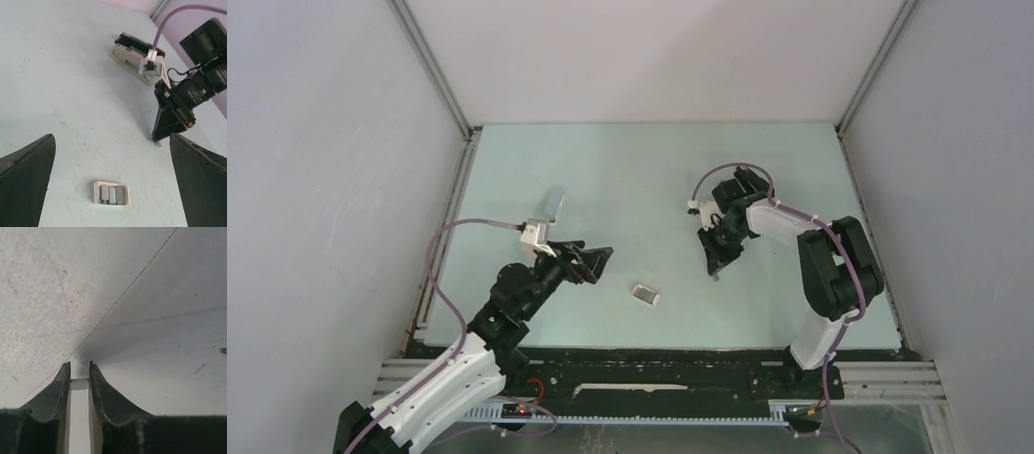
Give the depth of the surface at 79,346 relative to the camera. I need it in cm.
14.8
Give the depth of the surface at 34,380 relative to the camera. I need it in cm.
17.8
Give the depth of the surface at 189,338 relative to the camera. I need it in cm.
13.2
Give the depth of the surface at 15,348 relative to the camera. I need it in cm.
16.0
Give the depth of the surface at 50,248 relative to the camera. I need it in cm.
11.4
